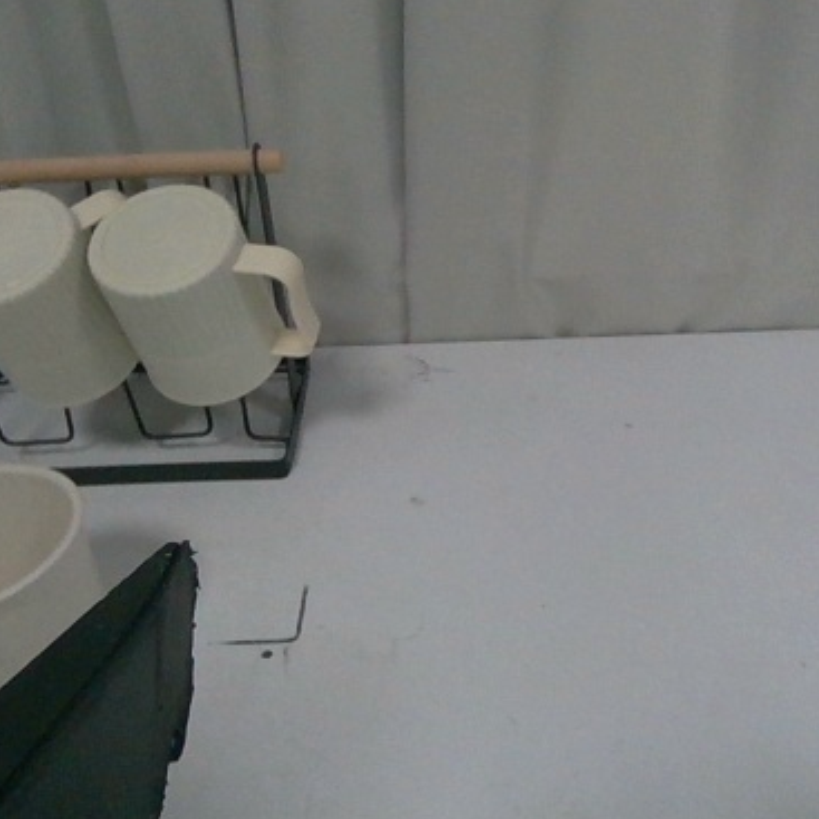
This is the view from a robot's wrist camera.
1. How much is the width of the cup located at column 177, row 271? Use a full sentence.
Width-wise, the cup located at column 177, row 271 comes in at 8.6 cm.
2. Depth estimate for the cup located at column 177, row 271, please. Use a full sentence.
In camera coordinates, the cup located at column 177, row 271 has a depth of 42.6 cm.
